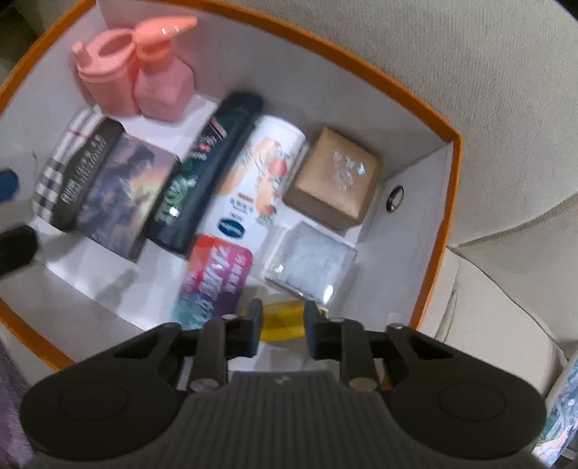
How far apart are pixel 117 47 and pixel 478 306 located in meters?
0.38

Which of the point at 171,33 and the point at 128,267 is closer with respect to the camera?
the point at 171,33

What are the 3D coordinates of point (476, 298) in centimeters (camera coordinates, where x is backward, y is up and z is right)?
(-23.2, -5.7, 19.9)

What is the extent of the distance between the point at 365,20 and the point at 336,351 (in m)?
0.15

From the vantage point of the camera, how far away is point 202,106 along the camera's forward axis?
0.591 feet

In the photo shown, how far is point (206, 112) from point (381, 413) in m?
0.21

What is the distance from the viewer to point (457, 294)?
0.752ft

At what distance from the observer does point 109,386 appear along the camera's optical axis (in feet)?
0.16

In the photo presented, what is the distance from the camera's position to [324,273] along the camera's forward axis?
19.3 cm

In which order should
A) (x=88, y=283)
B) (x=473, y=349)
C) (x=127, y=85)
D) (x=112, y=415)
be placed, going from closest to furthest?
1. (x=112, y=415)
2. (x=127, y=85)
3. (x=88, y=283)
4. (x=473, y=349)

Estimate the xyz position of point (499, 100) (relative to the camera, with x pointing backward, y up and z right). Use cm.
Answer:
(-9.1, 7.4, 10.8)

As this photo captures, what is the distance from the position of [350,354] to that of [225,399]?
3.8cm

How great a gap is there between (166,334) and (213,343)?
17mm

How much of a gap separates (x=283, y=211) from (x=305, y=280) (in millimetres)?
53

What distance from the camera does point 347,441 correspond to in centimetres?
4.0

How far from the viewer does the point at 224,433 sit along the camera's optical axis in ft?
0.14

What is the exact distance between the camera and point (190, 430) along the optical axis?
0.04 metres

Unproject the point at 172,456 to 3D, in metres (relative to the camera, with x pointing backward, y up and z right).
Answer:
(-0.034, -0.038, -0.021)

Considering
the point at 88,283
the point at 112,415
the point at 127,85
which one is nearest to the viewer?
the point at 112,415

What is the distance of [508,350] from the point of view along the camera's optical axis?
0.24 meters

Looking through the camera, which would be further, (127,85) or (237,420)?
(127,85)

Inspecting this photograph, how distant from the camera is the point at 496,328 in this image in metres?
0.23

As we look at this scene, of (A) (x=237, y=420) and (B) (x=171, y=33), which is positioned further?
(B) (x=171, y=33)
